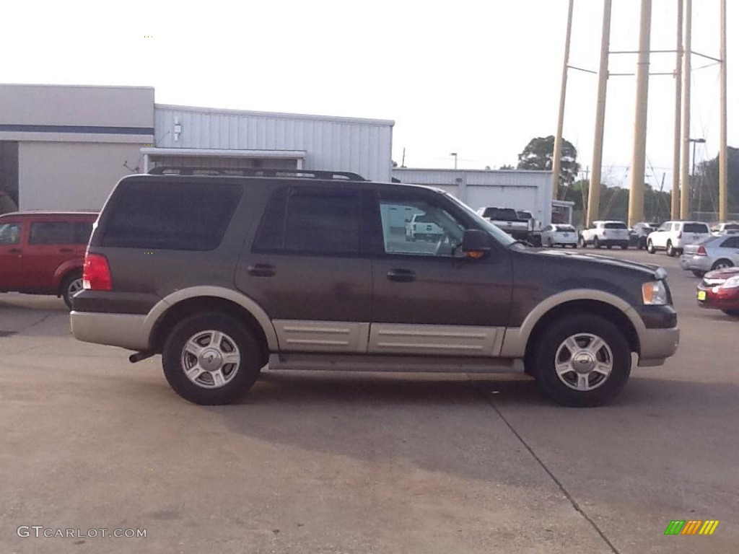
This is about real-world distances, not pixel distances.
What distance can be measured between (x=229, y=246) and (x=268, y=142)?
18.8m

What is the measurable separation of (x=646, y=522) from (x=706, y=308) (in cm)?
1257

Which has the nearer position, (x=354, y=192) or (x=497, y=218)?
(x=354, y=192)

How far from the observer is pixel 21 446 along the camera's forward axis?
6.83 metres

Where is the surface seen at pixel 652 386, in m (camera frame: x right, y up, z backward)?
(2.89, -1.12, -9.62)

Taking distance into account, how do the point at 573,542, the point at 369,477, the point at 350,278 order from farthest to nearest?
the point at 350,278 → the point at 369,477 → the point at 573,542

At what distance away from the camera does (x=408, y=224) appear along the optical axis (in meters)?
8.45

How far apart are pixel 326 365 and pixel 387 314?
2.31 feet

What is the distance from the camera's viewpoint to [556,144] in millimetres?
62531

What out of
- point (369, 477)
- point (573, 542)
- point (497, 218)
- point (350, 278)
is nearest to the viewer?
point (573, 542)

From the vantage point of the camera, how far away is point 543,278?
8.23 m

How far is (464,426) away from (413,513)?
2.17 meters

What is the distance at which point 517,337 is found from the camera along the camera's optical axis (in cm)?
824

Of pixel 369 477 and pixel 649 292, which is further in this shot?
pixel 649 292

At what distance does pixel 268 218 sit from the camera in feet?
27.4

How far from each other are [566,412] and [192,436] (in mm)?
3242

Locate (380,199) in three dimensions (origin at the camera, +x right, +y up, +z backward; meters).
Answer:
(0.10, 0.69, -8.41)

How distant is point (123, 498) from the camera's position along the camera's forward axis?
5750 millimetres

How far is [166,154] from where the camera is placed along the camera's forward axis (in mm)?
25312

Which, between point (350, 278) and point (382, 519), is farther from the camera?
point (350, 278)

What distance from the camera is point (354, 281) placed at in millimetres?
8180

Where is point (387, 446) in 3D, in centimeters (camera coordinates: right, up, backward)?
(14, -127, -703)

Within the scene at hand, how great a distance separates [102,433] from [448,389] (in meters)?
3.47
